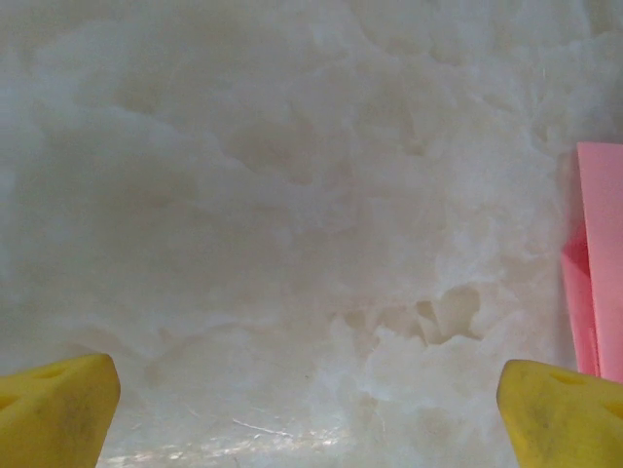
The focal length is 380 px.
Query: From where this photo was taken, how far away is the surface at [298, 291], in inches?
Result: about 5.7 in
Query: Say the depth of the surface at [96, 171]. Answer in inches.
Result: about 4.6 in
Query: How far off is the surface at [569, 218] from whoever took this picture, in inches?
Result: about 8.4 in
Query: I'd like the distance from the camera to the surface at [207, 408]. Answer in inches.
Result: about 5.2 in
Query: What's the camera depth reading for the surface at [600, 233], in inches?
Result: about 8.2 in
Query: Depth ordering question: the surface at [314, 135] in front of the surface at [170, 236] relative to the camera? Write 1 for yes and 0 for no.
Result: 0
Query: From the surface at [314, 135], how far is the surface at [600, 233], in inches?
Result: about 6.9 in
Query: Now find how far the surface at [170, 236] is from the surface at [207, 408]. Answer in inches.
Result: about 2.4 in
